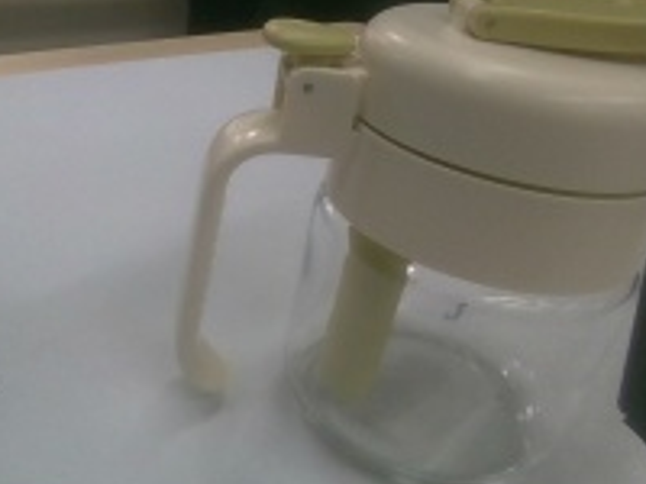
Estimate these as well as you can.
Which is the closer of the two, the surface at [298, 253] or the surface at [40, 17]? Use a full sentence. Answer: Of the surface at [298, 253] and the surface at [40, 17], nearest the camera position is the surface at [298, 253].
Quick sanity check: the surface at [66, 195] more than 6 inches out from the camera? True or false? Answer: true
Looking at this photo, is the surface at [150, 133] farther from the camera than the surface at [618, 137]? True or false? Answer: true
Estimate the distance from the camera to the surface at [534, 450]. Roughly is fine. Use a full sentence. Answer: From where the picture was taken, the surface at [534, 450] is about 8 inches away.
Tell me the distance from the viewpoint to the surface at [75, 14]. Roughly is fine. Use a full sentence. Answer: The z-distance from the camera to the surface at [75, 14] is 61 inches.
